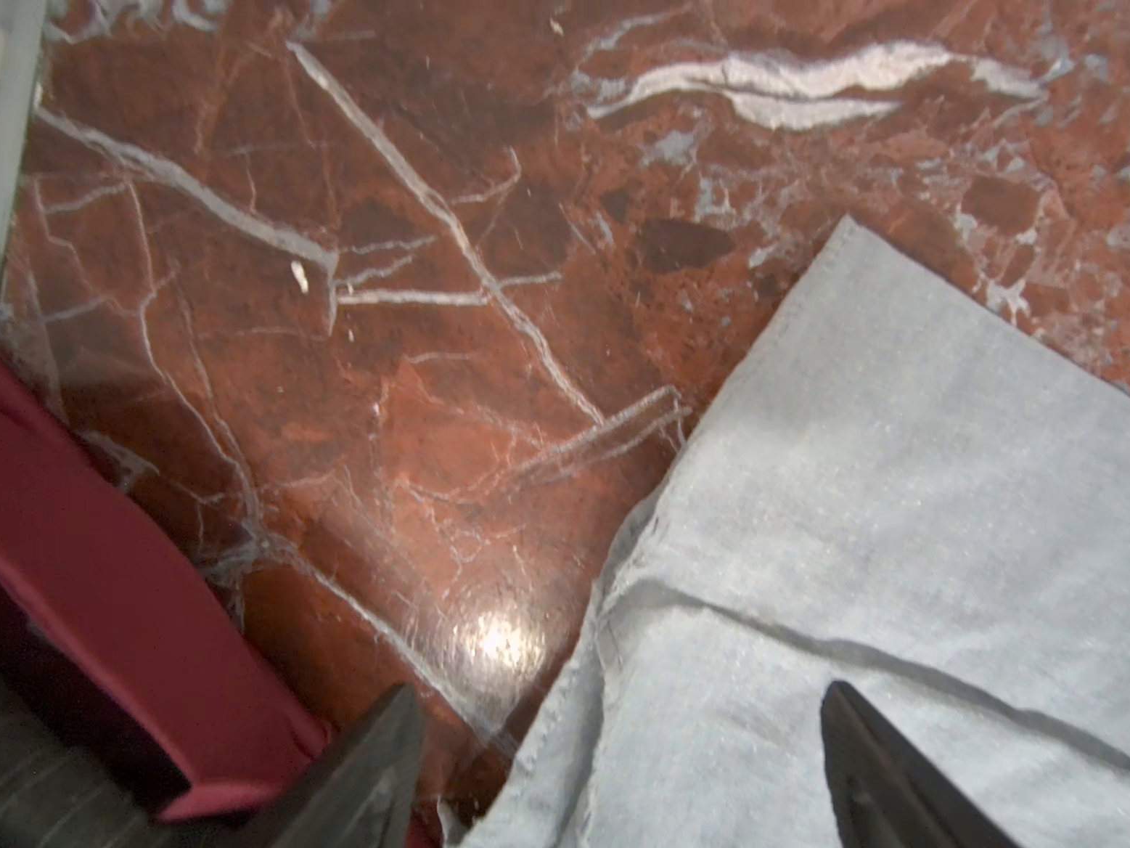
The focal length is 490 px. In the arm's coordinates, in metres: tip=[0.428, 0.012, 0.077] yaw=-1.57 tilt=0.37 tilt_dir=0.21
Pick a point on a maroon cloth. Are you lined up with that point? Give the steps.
Maroon cloth: at (50, 560)
Spot straight below the gripper: (630, 595)
Gap right in the image ≈ -0.154 m
Gap up in the image ≈ 0.016 m
Image right, in the arm's axes = (cos(yaw), sin(yaw)) = (cos(-1.57), sin(-1.57)) = (0.001, -1.000)
Image up, in the arm's axes = (-sin(yaw), cos(yaw)) = (1.000, 0.001)
Move = gap right · image right + gap up · image up = -0.154 · (0.001, -1.000) + 0.016 · (1.000, 0.001) = (0.016, 0.154) m
New position = tip + move = (0.428, 0.012) + (0.016, 0.154) = (0.444, 0.166) m
Length of the move = √(0.016² + 0.154²) = 0.155 m
Lined up (within 0.02 m)? 0.155 ≥ 0.02, so no
